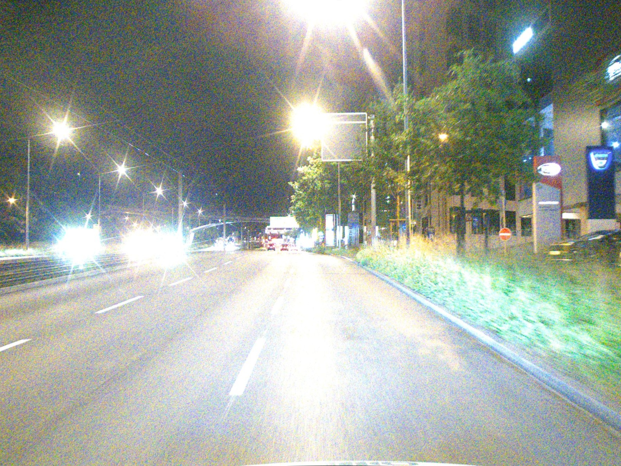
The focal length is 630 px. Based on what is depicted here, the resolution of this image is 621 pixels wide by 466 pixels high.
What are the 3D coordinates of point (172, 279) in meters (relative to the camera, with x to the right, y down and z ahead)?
(-4.37, 1.41, 20.07)

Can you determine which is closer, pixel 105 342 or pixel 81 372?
pixel 81 372

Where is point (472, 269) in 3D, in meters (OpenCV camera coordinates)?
(3.23, 0.69, 12.40)

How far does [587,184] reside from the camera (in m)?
25.9

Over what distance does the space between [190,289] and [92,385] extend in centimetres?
1069

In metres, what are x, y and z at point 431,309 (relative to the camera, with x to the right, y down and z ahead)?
(2.47, 1.49, 12.74)

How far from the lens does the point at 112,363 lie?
7.46 m

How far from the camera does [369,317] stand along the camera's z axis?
11.6 meters

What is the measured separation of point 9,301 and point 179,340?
628 cm

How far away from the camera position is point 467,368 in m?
7.17

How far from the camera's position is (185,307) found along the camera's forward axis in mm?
12902

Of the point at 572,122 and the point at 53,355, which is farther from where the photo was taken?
the point at 572,122

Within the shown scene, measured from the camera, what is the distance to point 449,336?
9379 mm

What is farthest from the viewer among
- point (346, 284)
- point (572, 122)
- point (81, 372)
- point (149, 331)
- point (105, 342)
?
point (572, 122)

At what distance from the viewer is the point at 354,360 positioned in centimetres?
751

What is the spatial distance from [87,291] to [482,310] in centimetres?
996

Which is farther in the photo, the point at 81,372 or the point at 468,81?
the point at 468,81

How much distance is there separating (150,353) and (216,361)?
1.03 metres

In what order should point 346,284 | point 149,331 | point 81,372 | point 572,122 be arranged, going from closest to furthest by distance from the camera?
point 81,372 → point 149,331 → point 346,284 → point 572,122

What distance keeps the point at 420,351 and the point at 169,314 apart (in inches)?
208

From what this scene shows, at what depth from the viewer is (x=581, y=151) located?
30945mm

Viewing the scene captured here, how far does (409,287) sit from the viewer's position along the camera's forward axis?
16.6 meters

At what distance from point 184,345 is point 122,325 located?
7.11 ft
